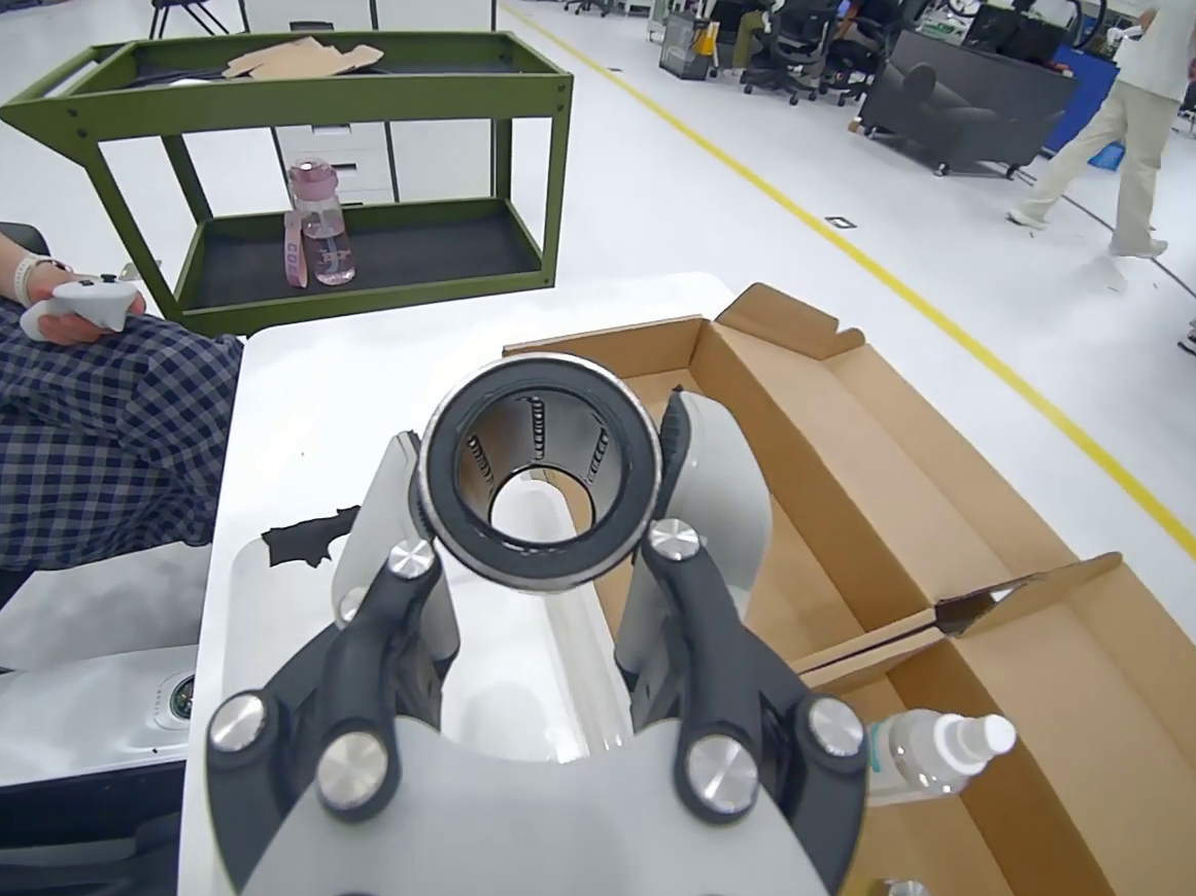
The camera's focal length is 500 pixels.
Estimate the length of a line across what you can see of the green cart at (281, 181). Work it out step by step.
True size ≈ 65.9 cm
Edge pixels: (97, 193), (565, 163)
Size in the image = sqrt((565 - 97)^2 + (193 - 163)^2) = 469 px
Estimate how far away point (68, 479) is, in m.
0.50
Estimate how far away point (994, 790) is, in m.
0.27
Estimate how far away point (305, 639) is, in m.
0.34
